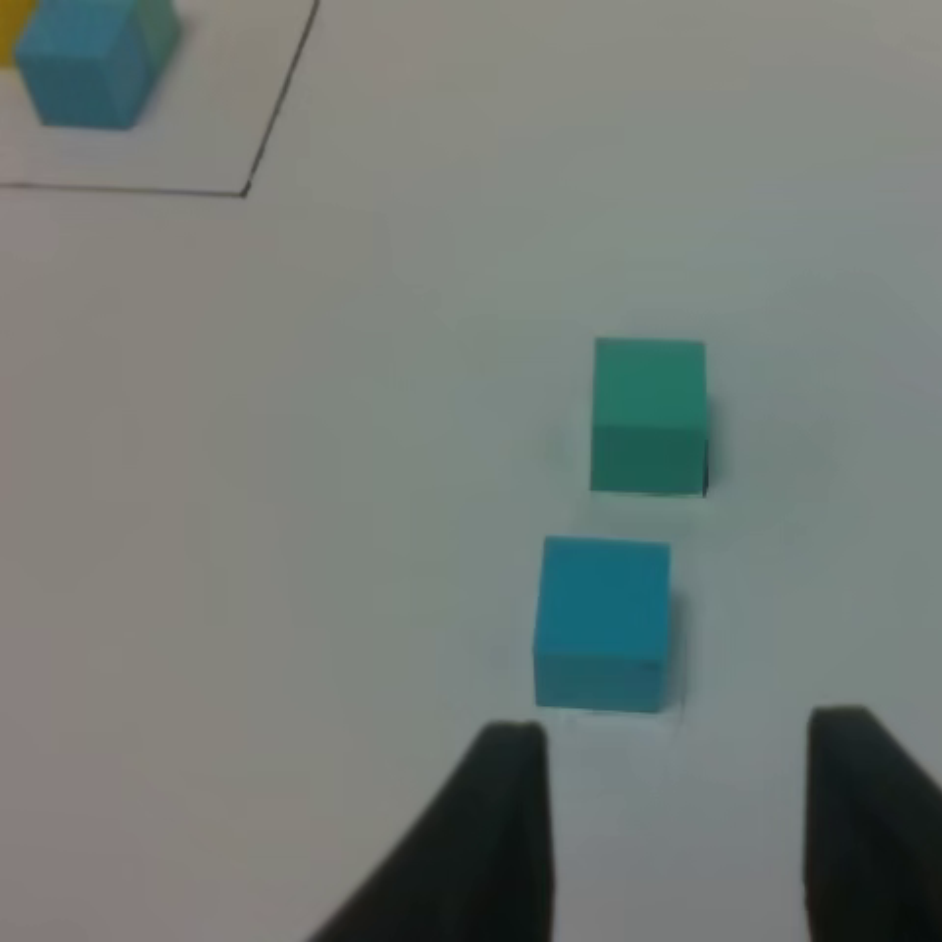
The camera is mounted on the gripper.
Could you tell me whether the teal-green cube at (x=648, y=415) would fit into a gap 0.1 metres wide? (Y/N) Y
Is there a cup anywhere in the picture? No, there isn't.
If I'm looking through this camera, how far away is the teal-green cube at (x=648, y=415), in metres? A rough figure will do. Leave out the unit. 0.41
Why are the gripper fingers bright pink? They aren't pink; the gripper fingers are black or very dark.
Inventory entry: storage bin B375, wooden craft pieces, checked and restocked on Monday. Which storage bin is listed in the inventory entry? The storage bin listed is B375.
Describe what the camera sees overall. Several colored blocks sit on a plain, pale grey surface. Two are near the dark gripper fingers at the bottom, and a few more are grouped in the top left corner. Thin dark lines mark off that corner.
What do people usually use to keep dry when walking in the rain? An umbrella or a raincoat.
